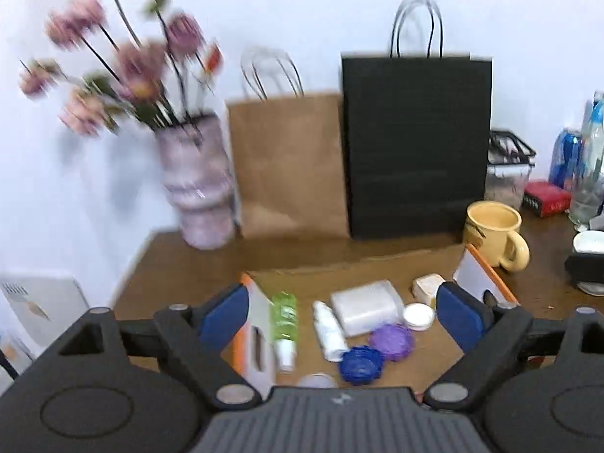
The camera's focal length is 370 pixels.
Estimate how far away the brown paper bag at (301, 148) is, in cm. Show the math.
True span ≈ 20.9 cm
Endpoints: (232, 152), (341, 146)
Span in the image = √((341 − 232)² + (152 − 146)²) = 109 px
Depth = focal length × true span / span in the image = 370 × 20.9 / 109 = 70.9 cm
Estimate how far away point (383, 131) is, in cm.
60.5
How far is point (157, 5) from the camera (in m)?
0.354
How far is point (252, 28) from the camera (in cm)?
60.7
